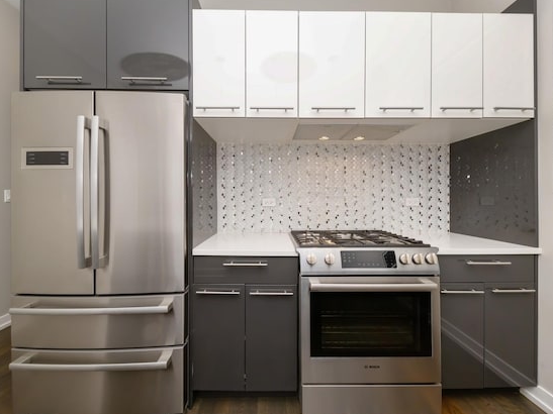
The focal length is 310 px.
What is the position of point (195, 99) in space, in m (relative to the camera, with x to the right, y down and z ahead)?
(-0.47, -0.62, 1.78)

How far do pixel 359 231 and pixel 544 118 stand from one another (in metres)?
1.28

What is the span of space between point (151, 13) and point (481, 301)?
2491 mm

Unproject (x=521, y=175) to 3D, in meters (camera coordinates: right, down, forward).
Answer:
(1.50, -0.20, 1.94)

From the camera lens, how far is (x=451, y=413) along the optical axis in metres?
1.73

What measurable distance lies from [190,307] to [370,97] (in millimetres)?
1617

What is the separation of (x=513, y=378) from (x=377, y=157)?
1.66m

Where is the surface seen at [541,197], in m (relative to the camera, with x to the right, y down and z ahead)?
(1.54, -0.06, 1.84)

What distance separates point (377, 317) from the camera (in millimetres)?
1693

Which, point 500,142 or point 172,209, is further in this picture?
point 500,142

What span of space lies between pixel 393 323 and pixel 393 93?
4.37ft

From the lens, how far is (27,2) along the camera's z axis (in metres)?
1.66

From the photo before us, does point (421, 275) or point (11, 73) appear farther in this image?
point (11, 73)

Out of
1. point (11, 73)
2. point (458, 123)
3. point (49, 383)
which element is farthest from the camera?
point (11, 73)

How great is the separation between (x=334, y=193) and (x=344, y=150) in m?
0.35

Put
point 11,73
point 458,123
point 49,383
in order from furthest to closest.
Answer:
point 11,73
point 458,123
point 49,383

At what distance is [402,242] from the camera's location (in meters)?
1.84

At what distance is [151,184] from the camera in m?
1.61

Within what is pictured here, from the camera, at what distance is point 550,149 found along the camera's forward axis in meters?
1.78

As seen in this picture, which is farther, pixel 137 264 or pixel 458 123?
pixel 458 123

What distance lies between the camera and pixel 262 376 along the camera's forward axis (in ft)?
5.74

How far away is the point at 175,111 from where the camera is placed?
1628mm

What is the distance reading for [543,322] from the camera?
5.92 feet
